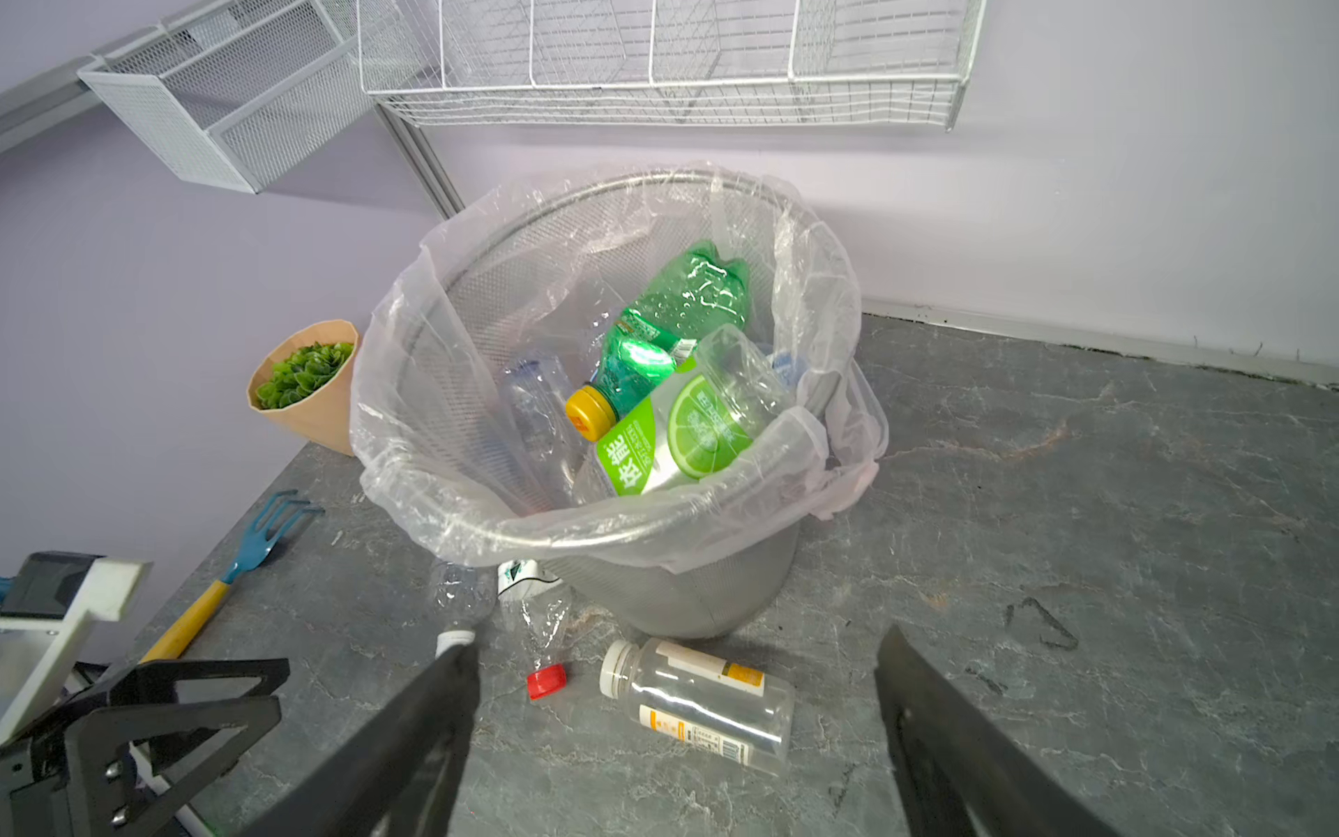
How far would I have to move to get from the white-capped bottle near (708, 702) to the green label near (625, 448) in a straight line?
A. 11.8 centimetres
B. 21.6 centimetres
B
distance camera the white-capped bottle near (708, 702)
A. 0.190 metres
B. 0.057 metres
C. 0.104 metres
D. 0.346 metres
D
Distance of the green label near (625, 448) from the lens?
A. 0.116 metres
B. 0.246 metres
B
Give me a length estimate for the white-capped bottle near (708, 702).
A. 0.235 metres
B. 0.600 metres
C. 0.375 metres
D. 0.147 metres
D
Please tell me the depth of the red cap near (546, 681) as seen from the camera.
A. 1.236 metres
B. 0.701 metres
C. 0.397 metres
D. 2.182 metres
C
